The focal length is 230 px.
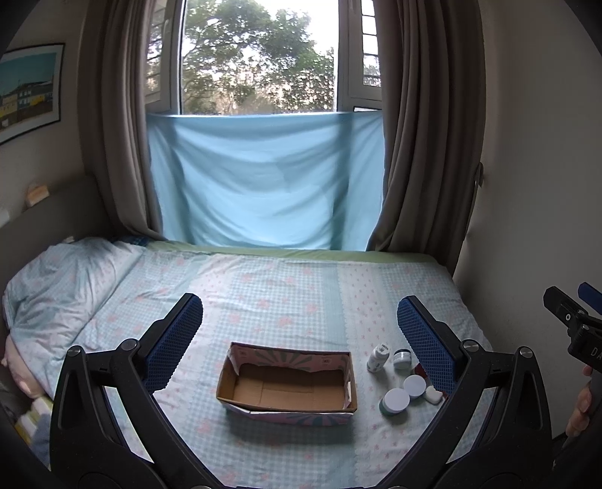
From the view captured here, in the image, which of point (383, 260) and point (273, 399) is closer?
point (273, 399)

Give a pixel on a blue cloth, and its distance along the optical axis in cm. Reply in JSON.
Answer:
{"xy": [263, 180], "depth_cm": 116.0}

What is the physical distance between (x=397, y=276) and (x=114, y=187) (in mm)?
1454

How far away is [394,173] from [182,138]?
1079 millimetres

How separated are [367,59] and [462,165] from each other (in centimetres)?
67.0

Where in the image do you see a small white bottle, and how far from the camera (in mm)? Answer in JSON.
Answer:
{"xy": [377, 357], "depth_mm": 519}

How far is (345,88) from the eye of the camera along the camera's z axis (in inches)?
37.11

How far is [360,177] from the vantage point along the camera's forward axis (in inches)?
44.54

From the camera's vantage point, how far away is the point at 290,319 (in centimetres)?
73.3

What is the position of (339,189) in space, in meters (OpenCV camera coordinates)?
(0.196, -0.209, 1.171)

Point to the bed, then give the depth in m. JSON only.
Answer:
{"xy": [285, 293], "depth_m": 0.842}

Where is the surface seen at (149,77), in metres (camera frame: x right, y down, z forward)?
(-0.882, -0.886, 0.905)

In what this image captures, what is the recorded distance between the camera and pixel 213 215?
1283 millimetres

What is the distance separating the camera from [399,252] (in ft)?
3.543

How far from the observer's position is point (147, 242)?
1.096 m

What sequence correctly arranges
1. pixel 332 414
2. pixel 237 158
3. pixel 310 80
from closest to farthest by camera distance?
pixel 332 414 → pixel 310 80 → pixel 237 158

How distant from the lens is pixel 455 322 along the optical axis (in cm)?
65.8

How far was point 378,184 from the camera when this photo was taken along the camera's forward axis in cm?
113.6

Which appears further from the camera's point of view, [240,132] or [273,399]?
[240,132]

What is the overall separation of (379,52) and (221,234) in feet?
4.219

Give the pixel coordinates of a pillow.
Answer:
[56,285]
